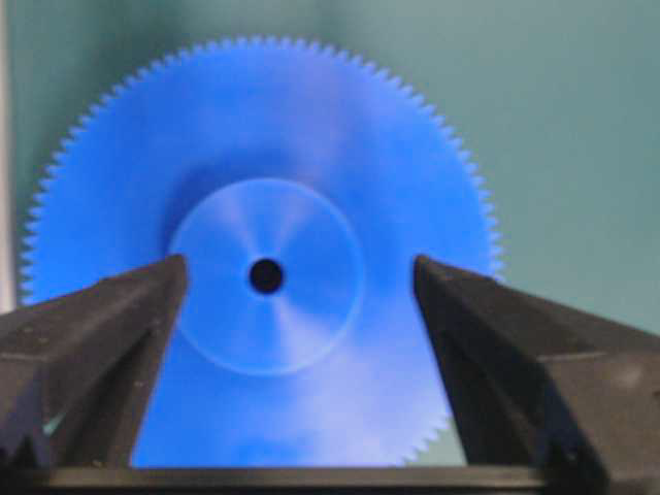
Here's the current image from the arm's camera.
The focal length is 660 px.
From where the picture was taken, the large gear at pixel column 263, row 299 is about 20.2 centimeters away.
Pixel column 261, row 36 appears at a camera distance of 21.7 centimeters.
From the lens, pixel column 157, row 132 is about 20.7 centimeters away.
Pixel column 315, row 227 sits 20.5 centimeters from the camera.
